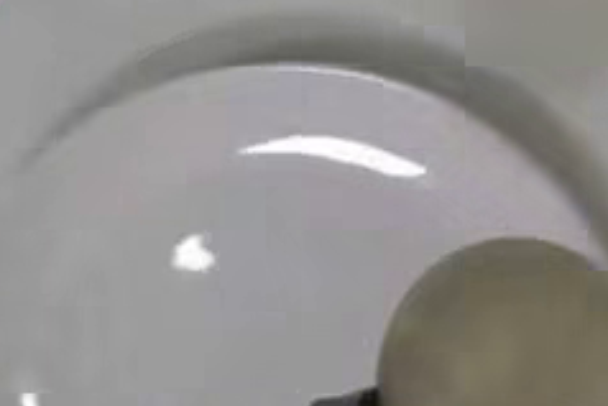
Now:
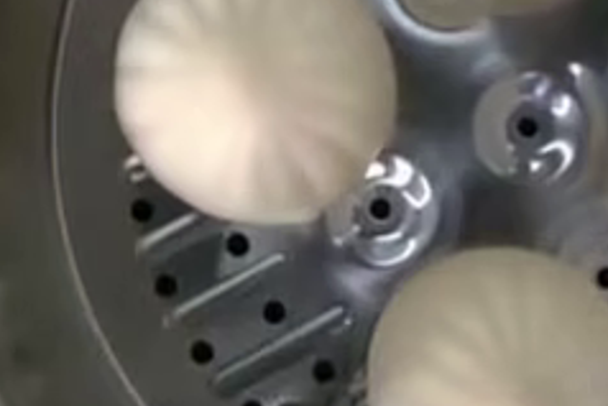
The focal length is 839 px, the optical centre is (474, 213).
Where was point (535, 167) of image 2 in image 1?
out of view
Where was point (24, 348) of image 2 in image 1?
out of view
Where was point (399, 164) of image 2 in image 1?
out of view
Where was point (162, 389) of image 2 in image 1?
out of view
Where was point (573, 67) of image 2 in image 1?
out of view
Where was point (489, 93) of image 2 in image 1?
out of view
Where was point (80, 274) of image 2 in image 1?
out of view
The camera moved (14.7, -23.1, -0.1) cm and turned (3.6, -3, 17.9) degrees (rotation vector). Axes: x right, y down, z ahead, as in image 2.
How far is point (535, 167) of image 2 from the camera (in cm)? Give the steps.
In image 1: out of view, so can't triangulate
Estimated depth ~ 25.7 cm
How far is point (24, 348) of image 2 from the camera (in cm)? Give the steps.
In image 1: out of view, so can't triangulate
Estimated depth ~ 20.8 cm
